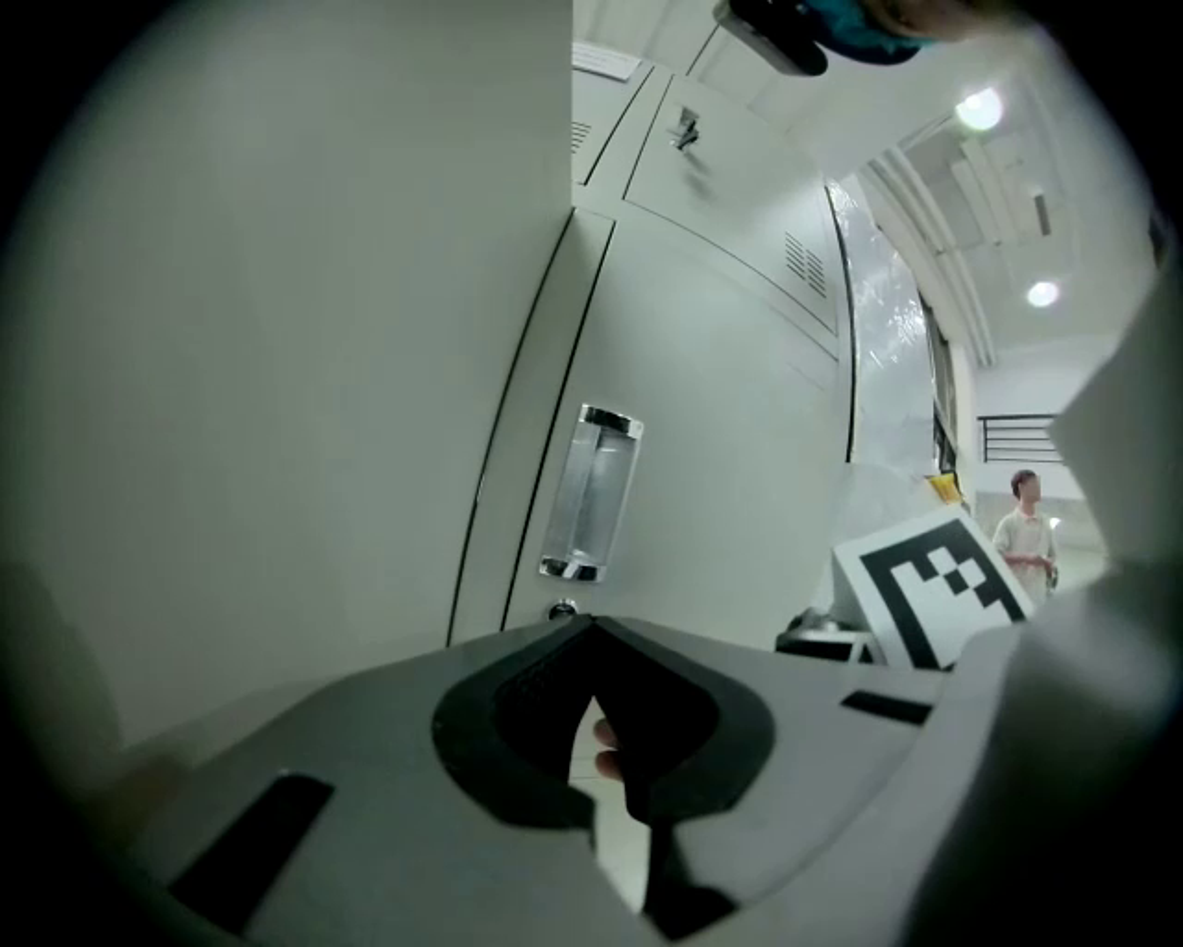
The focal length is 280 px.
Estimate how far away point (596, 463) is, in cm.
17.0
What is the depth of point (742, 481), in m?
0.197
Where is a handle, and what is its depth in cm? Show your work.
Location: (605, 442)
Edges: (568, 577), (614, 413)
Size in pixels = sqrt((614 - 568)**2 + (577 - 413)**2) = 170 px
Physical size ~ 10.6 cm
Distance = focal length * physical size / size in pixels = 280 * 10.6 / 170 = 17.5 cm
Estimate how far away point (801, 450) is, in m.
0.214
